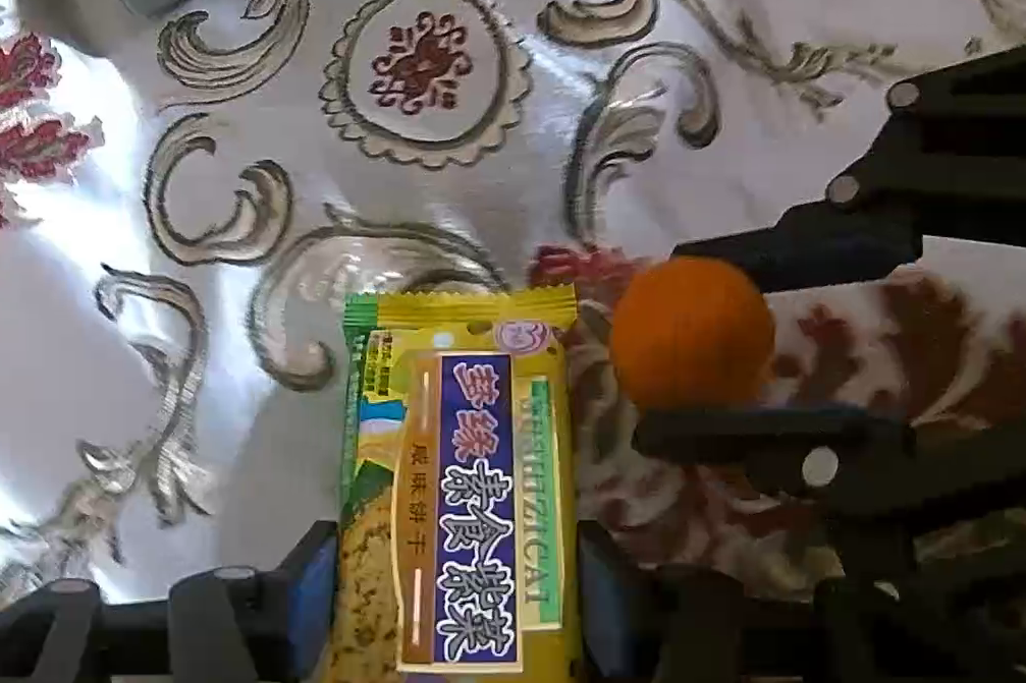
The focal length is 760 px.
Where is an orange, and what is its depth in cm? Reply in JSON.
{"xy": [691, 337], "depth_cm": 14.8}
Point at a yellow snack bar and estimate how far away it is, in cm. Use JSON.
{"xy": [459, 618], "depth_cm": 13.8}
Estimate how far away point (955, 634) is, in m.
0.073
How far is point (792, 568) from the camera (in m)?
0.152
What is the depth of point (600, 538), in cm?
13.7
